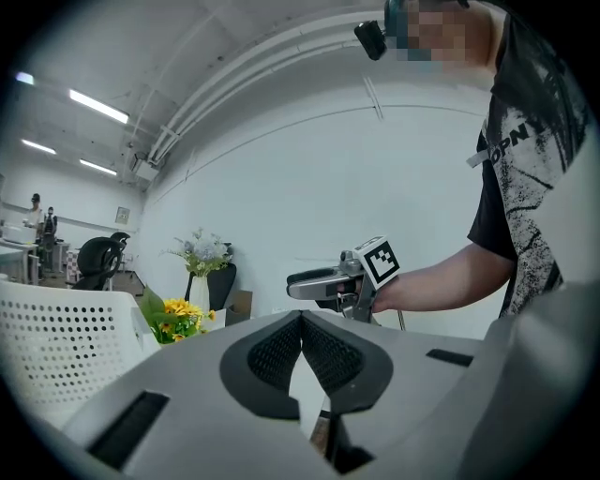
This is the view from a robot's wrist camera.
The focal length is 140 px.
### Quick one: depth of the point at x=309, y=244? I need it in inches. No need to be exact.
~33 in

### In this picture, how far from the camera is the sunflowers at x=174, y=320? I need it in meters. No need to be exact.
~0.23 m

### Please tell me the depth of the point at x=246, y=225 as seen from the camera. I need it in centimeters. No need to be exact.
~106 cm

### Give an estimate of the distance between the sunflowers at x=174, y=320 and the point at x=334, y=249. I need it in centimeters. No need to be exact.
~73 cm

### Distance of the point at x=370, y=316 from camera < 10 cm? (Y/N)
N

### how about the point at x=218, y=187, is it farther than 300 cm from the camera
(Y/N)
N

